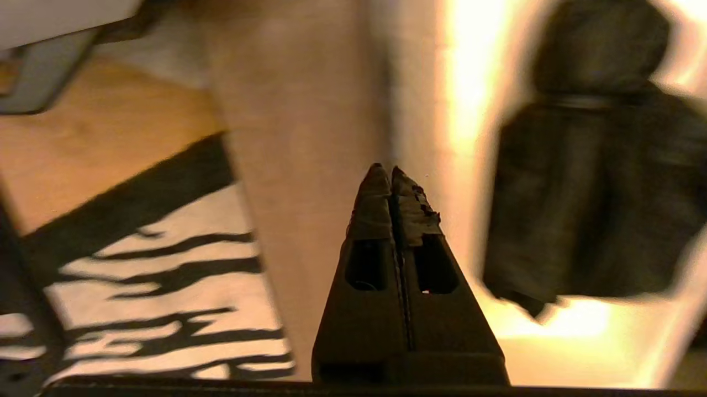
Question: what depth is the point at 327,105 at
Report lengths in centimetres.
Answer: 53.6 centimetres

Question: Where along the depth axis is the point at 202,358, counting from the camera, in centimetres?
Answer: 76.7 centimetres

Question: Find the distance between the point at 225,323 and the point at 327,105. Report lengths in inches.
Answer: 19.4 inches

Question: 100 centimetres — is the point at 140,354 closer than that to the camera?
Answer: yes

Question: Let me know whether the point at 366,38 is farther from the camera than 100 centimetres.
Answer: no

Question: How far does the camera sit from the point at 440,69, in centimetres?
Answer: 50.3 centimetres

